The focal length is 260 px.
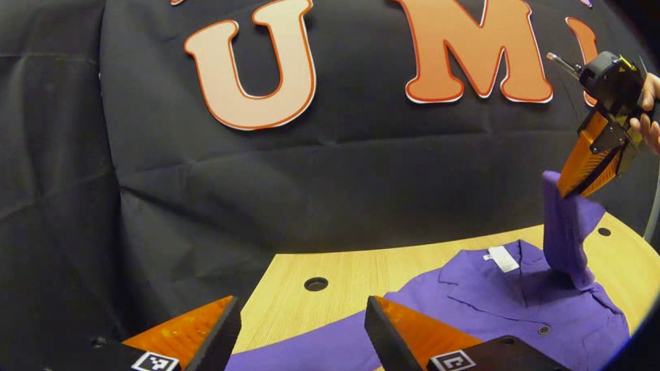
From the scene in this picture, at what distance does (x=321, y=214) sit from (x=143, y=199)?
566 millimetres

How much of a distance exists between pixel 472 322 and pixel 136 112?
99.9 centimetres

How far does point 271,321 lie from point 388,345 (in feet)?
1.443

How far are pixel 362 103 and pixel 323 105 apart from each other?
0.279ft

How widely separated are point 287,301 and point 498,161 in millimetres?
627

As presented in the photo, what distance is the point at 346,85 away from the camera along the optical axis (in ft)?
1.695

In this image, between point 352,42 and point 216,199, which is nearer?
point 352,42

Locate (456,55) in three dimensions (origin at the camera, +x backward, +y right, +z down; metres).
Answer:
(-0.436, 0.277, -0.309)

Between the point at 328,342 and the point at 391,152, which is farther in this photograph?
the point at 391,152

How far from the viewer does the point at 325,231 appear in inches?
27.48

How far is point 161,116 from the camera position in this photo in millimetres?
578

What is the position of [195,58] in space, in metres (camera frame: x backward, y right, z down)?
(-0.519, -0.331, -0.373)

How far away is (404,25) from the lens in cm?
43.4

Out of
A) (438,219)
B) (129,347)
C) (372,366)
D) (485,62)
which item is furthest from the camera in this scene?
(438,219)

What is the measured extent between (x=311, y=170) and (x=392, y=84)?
0.967ft

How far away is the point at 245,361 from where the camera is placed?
1.079 ft

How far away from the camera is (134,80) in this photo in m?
0.531

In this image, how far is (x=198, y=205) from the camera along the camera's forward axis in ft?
2.204

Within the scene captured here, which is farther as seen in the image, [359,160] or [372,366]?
[359,160]

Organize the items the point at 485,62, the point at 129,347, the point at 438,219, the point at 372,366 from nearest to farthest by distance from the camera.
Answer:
the point at 129,347, the point at 372,366, the point at 485,62, the point at 438,219

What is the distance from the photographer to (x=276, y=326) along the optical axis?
43.1 cm

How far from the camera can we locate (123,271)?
546 millimetres

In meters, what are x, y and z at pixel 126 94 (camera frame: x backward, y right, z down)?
(-0.544, -0.589, -0.314)
